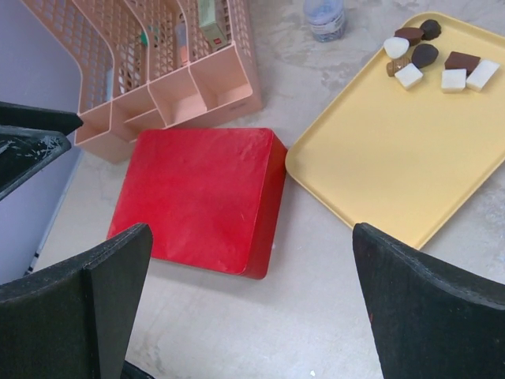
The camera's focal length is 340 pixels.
Q1. Estimate the left/right move needed to align the gripper with the chocolate near (x=426, y=53). Reply in plain English.
A1. Just about 230 millimeters right.

Q2. how far forward must the claw go to be level with the chocolate near (x=426, y=53)
Reply in plain English.
A2. Roughly 348 millimeters ahead of the tips.

Q3. Do we move right or left to line up with the white square near (x=454, y=76)? Reply in plain English.
A3. Looks like right.

Q4. how far ahead of the gripper tips is the red box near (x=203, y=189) along its axis
Reply in plain English.
A4. 222 millimeters.

Q5. Operator question: is the red box on the right of the gripper?
A5. No.

Q6. How far forward of the tool tip is the white square near (x=454, y=76), along the tool axis? Reply in plain English.
A6. 302 millimeters ahead.

Q7. The yellow tray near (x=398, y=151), left or right of the fingertips, and how much? Reply in plain English.
A7. Something like 188 millimeters right.

